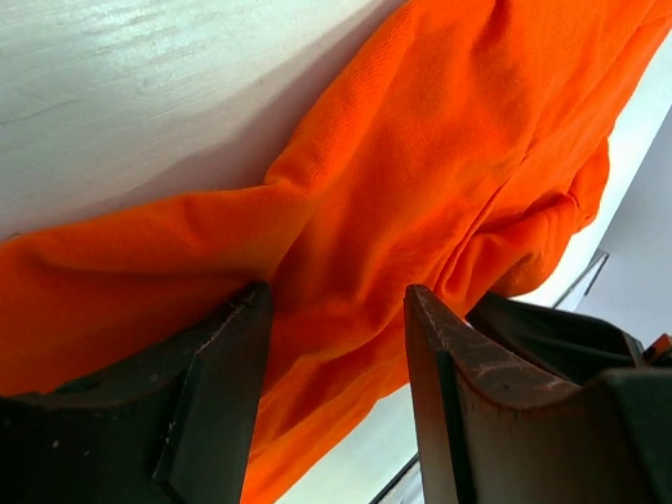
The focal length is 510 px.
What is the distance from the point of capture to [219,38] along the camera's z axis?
0.322 feet

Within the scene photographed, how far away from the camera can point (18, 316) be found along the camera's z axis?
0.311 ft

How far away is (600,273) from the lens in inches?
28.24

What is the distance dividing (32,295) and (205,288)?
1.44 inches

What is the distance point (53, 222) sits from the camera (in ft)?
0.31

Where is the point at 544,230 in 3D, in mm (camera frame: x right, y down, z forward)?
(104, -11, 248)

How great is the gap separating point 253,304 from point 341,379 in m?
0.07

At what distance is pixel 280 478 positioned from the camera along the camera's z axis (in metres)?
0.23

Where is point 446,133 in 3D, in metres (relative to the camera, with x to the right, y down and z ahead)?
(0.033, -0.035, 0.148)

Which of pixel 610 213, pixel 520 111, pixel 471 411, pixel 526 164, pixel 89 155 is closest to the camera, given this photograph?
pixel 471 411

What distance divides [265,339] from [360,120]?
0.219 ft

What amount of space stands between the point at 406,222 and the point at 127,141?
0.09 meters

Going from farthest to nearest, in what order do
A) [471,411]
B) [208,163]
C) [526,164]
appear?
[526,164] → [208,163] → [471,411]

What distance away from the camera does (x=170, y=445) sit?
0.249 feet

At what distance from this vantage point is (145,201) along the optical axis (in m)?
0.11

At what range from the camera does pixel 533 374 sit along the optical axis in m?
0.08

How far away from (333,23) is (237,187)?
0.04 m

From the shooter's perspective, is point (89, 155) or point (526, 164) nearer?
point (89, 155)

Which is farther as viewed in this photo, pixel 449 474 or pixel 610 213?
pixel 610 213

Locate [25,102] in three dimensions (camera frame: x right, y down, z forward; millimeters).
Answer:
(-49, -24, 80)

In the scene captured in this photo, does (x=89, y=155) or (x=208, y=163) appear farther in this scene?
(x=208, y=163)

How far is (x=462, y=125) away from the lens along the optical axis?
14.9cm
